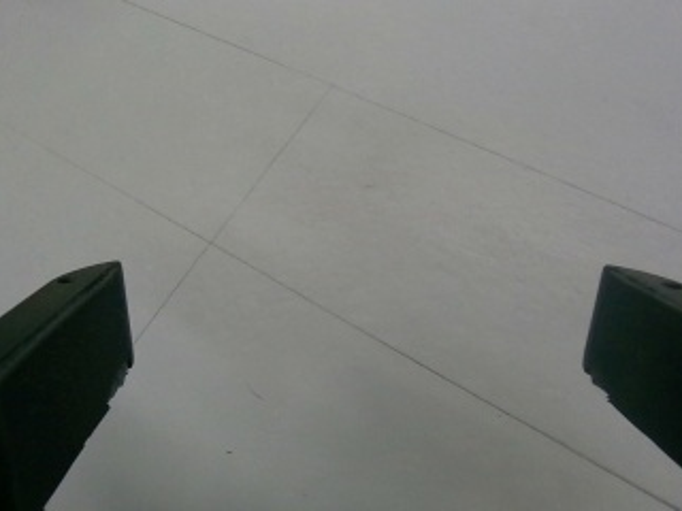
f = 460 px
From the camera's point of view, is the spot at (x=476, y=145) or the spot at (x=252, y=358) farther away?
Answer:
The spot at (x=476, y=145).
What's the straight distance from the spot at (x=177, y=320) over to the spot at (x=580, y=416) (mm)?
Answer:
141 mm.
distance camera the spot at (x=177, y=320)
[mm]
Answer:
168 mm.
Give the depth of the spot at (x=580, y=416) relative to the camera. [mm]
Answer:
155 mm.
